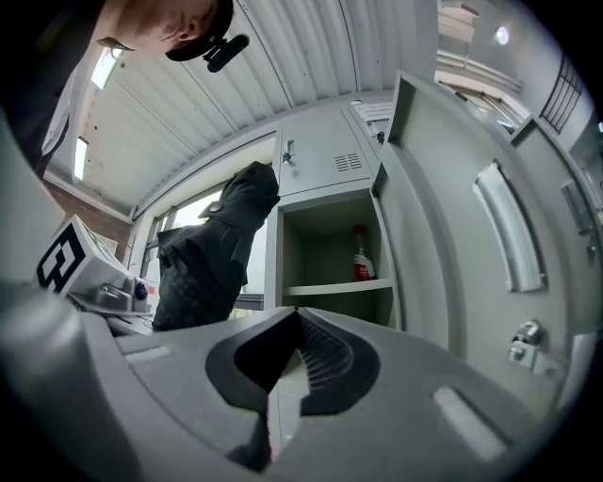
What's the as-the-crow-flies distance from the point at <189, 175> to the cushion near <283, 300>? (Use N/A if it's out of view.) N/A
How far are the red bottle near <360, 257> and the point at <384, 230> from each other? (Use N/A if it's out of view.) 25.2 centimeters
